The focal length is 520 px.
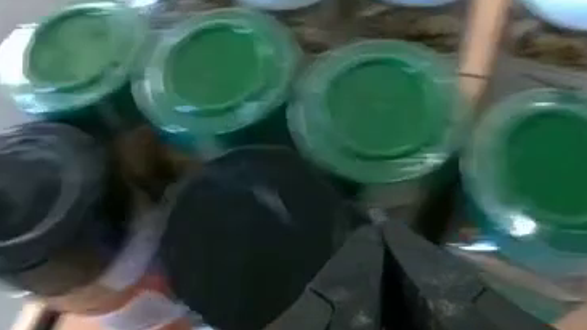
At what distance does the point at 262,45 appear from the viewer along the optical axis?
0.472ft

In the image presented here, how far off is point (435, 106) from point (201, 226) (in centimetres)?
6.3

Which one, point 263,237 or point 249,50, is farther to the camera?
point 249,50

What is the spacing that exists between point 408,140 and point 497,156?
2.1cm

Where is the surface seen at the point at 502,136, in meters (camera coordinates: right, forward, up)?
(0.050, 0.119, 0.007)

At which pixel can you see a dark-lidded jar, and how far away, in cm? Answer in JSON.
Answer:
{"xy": [247, 239], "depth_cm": 11.4}

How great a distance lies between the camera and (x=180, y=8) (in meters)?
0.173

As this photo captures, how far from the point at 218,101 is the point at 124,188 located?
0.130ft

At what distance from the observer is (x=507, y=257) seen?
0.120 m

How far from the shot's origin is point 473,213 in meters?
0.122

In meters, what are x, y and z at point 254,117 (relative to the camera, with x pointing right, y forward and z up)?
(-0.010, 0.134, 0.012)

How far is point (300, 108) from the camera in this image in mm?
132

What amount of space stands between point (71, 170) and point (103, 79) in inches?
1.12

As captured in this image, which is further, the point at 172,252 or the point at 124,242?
the point at 124,242

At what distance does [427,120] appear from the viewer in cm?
12.5

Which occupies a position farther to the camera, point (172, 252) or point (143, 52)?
point (143, 52)

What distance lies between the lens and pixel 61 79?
148 millimetres

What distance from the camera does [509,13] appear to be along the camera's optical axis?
16.2 centimetres
